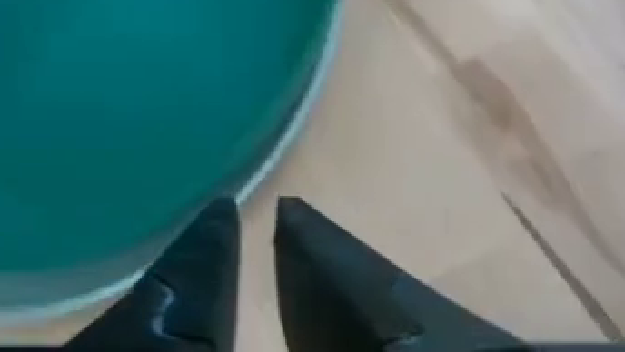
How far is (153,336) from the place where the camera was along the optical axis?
0.060 metres

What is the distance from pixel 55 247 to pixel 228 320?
178 mm

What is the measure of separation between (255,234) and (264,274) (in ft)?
0.051

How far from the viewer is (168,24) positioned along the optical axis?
0.263 meters

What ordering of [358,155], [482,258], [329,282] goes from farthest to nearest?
[358,155] > [482,258] > [329,282]

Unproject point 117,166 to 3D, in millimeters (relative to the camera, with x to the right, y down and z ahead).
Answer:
(-81, -4, 239)

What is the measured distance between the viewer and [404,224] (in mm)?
206

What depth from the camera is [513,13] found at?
227mm

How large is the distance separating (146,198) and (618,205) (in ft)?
0.517

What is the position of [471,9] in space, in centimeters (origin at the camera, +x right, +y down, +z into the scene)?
(5.9, -6.4, 23.2)

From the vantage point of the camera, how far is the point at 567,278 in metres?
0.187

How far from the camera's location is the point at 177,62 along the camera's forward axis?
0.831ft

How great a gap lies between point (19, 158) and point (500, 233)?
202 mm

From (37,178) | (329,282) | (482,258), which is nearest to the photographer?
(329,282)

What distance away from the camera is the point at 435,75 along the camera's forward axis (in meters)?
0.226

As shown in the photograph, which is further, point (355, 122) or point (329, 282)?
point (355, 122)

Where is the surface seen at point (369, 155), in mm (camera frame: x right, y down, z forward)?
(20, -8, 220)

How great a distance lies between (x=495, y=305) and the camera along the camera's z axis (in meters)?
0.189

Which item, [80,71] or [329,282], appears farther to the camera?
[80,71]

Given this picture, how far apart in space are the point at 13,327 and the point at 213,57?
0.456ft

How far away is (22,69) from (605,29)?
0.253m

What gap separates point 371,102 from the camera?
0.748ft

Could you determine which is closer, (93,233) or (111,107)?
(93,233)
